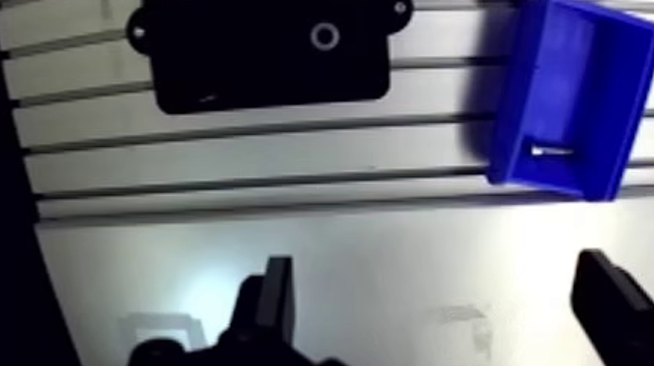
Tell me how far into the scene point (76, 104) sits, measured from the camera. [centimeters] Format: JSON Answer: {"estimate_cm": 50.9}
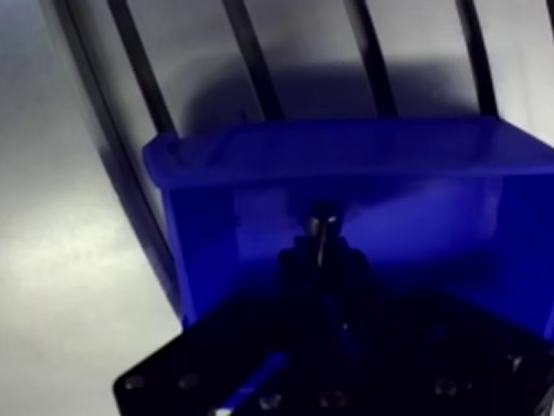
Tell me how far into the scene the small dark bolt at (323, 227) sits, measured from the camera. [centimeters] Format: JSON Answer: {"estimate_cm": 16.9}
